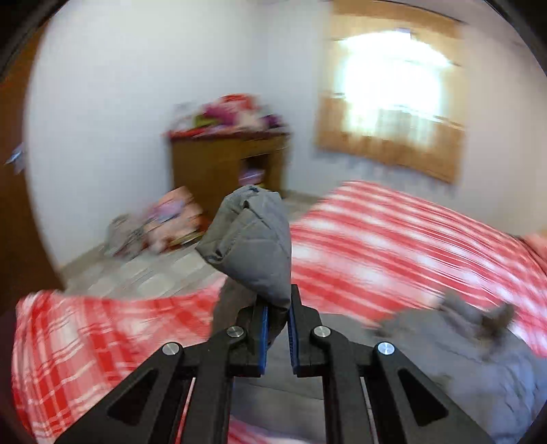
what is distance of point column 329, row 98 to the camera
Roughly 171.7 centimetres.

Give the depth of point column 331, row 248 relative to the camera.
Somewhere near 47.2 centimetres.

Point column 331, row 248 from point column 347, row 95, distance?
It comes to 189.0 centimetres.

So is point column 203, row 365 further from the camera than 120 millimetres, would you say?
no

